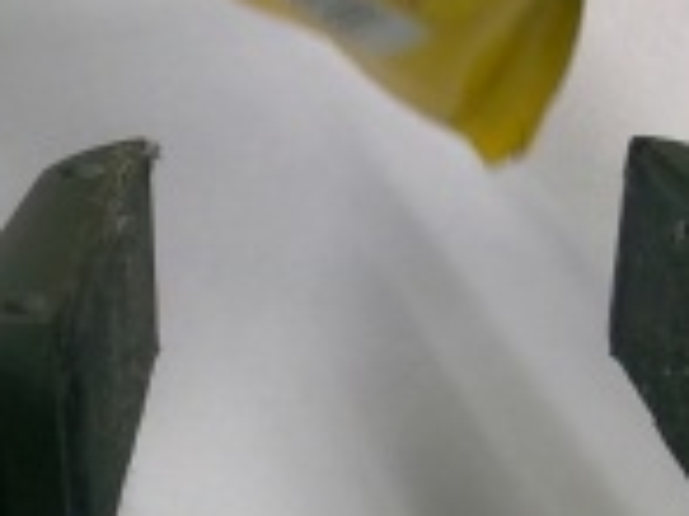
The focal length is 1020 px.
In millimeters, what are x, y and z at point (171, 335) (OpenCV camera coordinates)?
(-29, 13, 170)

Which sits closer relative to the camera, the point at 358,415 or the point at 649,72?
the point at 358,415

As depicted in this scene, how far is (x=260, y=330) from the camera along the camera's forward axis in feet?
0.552

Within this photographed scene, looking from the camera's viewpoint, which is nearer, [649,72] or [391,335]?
[391,335]

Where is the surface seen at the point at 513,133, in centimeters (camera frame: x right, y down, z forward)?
(2.0, -1.5, 12.0)

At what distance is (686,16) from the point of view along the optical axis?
0.197 m

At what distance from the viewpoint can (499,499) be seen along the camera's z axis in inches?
5.80

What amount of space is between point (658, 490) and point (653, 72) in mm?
81

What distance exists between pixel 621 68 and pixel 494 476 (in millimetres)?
85

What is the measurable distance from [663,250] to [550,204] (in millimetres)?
81

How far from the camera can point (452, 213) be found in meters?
0.177

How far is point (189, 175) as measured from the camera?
7.48 inches

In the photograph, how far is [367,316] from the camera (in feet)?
0.549

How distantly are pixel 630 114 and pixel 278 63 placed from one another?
0.228 feet

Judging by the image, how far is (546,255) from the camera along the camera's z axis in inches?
6.68

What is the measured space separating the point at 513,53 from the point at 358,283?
0.215 feet

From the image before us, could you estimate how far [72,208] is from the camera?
89 millimetres

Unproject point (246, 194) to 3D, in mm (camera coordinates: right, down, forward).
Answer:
(-18, -12, 186)

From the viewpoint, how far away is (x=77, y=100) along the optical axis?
0.675ft

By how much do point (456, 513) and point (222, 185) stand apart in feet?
0.245
